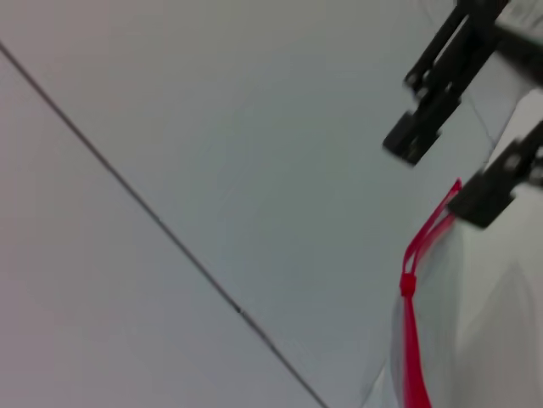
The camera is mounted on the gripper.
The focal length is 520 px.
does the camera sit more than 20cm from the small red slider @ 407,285 yes
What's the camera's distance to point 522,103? 66.5cm, roughly.
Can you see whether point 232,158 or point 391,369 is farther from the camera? Point 391,369.
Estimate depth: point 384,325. Depth: 48.4cm.
